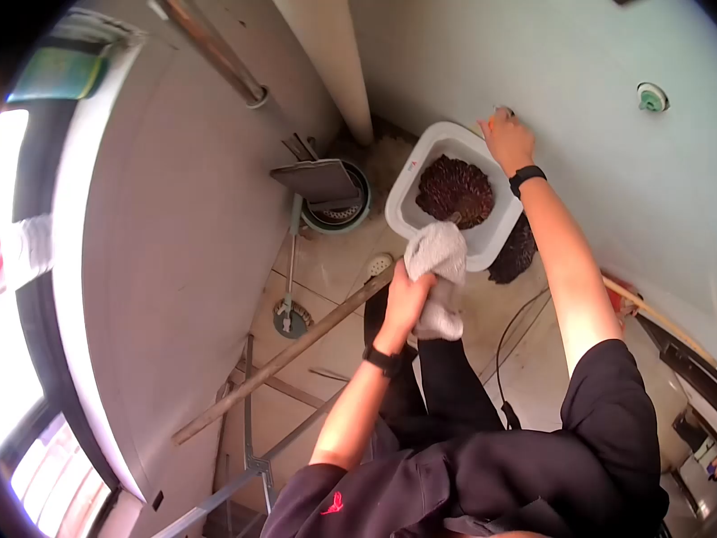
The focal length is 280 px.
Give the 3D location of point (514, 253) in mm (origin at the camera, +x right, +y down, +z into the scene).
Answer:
(607, -68, 954)

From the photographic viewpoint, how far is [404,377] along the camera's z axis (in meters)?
0.651

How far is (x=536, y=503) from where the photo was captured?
0.339ft

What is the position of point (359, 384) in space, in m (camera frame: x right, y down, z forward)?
(-0.001, 0.157, 0.353)

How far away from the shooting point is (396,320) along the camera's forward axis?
370 millimetres

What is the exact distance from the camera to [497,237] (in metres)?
0.694

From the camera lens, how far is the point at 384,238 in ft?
3.463

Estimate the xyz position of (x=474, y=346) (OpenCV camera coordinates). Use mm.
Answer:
(542, 362, 1176)

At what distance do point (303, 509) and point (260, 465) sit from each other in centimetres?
60.2

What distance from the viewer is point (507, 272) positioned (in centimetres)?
101.8

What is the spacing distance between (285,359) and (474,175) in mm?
700

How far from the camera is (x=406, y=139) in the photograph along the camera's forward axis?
97.1 cm

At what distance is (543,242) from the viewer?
305 millimetres

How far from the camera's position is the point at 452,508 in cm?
14.2

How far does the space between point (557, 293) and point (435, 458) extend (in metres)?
0.232

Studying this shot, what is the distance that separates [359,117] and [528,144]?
1.436ft

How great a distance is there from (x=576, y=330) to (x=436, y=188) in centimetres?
63.7

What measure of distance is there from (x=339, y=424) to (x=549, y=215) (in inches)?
15.48
